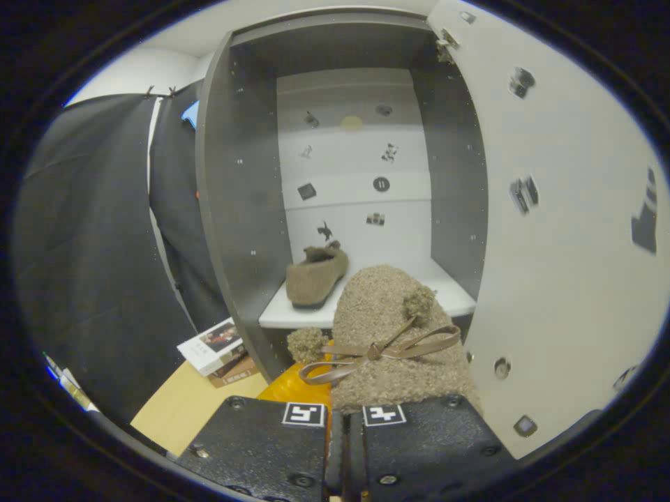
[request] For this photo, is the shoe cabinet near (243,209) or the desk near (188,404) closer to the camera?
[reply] the shoe cabinet
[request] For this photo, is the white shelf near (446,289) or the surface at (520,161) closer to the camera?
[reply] the surface at (520,161)
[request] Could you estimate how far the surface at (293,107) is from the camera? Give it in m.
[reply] 0.453 meters
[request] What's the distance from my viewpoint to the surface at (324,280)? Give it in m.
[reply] 0.375 meters
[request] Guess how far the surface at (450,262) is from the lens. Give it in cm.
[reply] 41.4 centimeters
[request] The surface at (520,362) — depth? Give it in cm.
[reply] 15.7 centimeters
